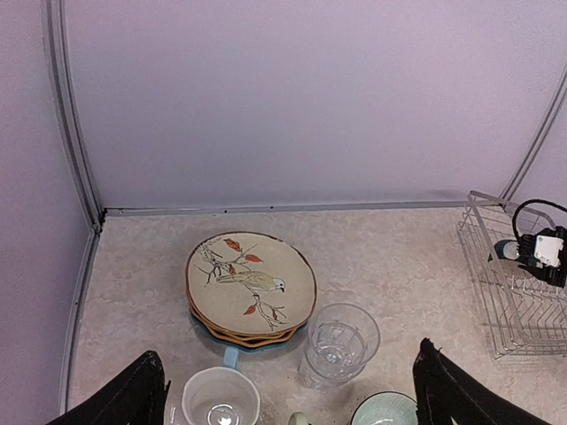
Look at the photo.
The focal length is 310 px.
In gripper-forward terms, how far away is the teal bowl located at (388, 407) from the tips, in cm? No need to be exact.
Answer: 14 centimeters.
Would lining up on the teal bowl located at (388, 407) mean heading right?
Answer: Yes.
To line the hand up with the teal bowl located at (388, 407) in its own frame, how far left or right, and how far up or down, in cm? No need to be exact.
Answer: Right: 14 centimeters, down: 31 centimeters.
